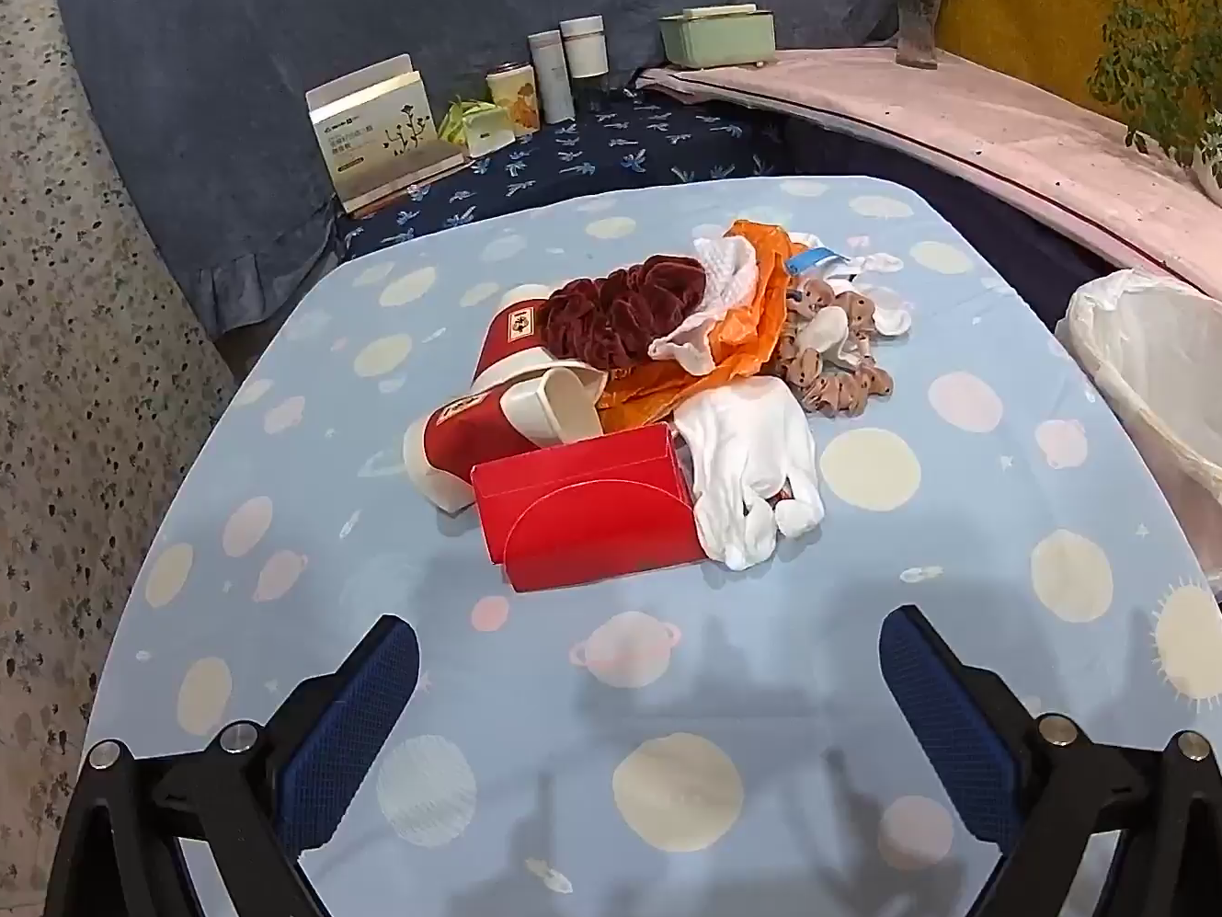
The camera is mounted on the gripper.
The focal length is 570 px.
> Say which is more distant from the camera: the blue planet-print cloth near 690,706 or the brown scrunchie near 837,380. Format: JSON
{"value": "brown scrunchie"}
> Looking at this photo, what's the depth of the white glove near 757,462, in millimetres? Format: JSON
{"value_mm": 244}
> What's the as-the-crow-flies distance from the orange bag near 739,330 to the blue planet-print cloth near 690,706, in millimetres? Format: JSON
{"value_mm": 163}
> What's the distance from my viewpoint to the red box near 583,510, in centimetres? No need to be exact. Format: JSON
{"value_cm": 23}
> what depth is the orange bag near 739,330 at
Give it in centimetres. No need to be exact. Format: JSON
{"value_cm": 25}
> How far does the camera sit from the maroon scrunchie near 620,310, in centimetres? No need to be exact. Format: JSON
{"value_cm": 26}
